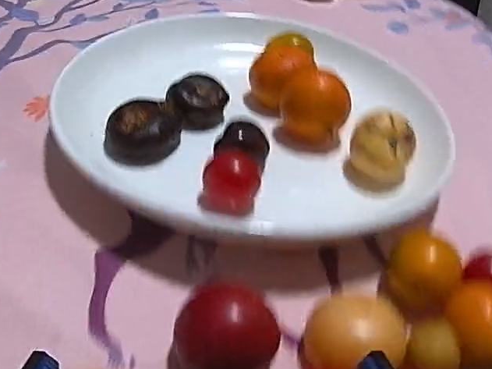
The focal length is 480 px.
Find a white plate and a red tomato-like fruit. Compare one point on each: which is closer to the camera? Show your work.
White plate: at (306, 200), depth ≈ 26.1 cm
Red tomato-like fruit: at (228, 337), depth ≈ 17.0 cm
Compare the depths: 17.0 < 26.1
Closer to the camera: red tomato-like fruit
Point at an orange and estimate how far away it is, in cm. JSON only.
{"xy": [479, 316], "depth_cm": 18.3}
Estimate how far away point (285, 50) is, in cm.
30.5
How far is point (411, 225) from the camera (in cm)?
26.2
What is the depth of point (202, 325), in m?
0.172
